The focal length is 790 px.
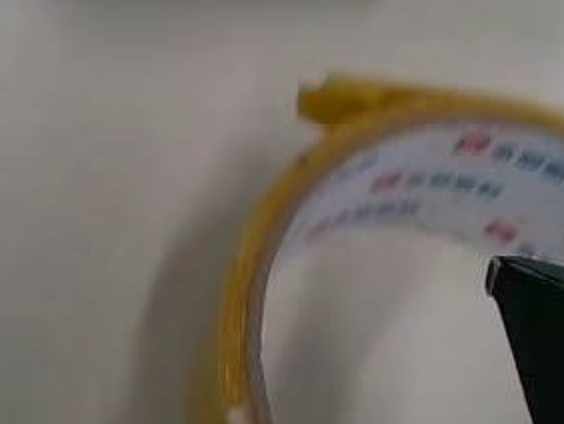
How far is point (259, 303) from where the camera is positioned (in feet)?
0.34

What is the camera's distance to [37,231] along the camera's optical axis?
14.2 cm

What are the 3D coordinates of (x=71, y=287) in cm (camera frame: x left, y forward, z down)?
(3.8, 13.9, 1.3)

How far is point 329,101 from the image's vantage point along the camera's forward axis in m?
0.15

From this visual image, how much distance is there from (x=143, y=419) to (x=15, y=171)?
0.175 ft

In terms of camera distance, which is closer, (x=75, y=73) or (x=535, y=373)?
(x=535, y=373)

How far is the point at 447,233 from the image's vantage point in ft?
0.52

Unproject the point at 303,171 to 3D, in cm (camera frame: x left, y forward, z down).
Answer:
(-0.3, 12.0, -0.6)

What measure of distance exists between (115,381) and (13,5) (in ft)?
0.27

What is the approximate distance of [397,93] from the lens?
14.2cm

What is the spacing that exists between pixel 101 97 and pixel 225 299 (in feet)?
0.23

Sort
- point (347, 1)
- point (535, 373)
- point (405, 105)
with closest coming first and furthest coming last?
point (535, 373) < point (405, 105) < point (347, 1)

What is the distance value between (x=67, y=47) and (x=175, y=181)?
0.04 metres

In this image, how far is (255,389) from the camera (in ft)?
0.35

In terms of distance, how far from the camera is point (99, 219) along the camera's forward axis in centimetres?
14.6

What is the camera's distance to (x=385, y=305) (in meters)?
0.15

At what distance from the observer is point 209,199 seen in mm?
152

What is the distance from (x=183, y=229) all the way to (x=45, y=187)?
1.08 inches

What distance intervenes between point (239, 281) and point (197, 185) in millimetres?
51

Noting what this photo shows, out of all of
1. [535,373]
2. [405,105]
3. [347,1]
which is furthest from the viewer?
[347,1]

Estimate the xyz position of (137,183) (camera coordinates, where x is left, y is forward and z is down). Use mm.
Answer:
(28, 150, -6)

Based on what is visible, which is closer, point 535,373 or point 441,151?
point 535,373
